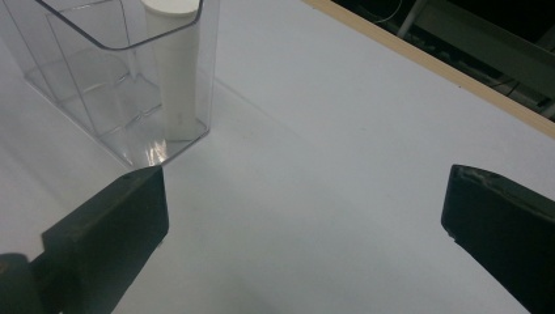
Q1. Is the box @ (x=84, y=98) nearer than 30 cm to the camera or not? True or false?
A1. true

